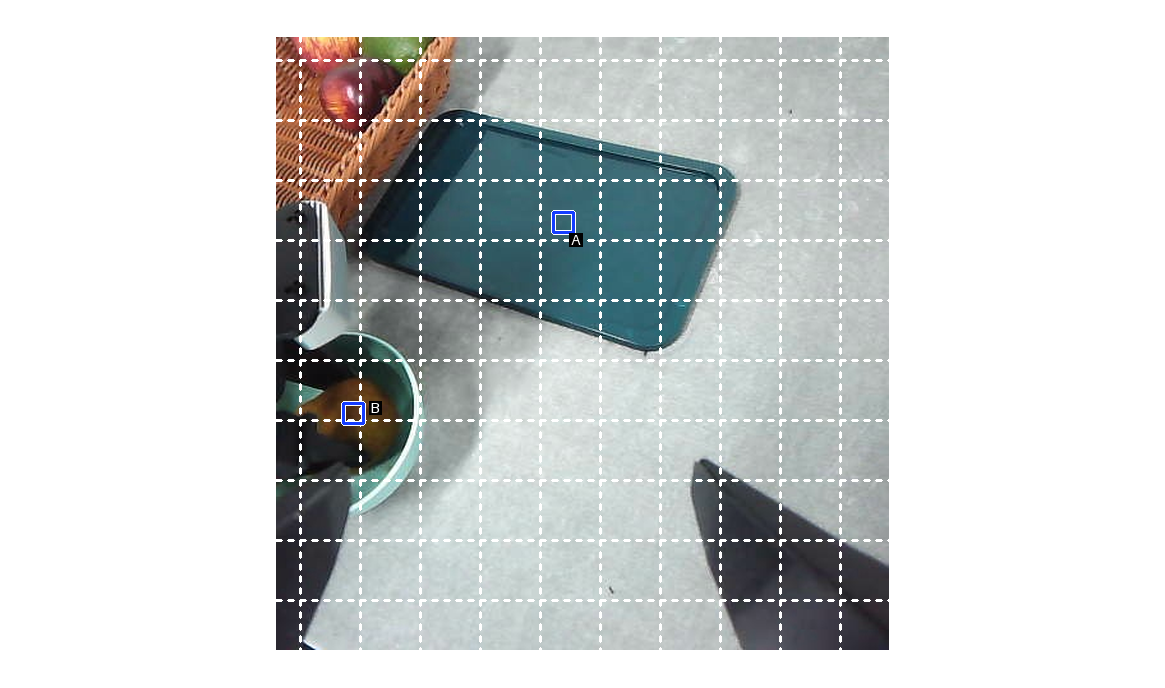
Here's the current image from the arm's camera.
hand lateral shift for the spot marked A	3.2 centimeters right.
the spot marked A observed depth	44.4 centimeters.
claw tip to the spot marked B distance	25.1 centimeters.
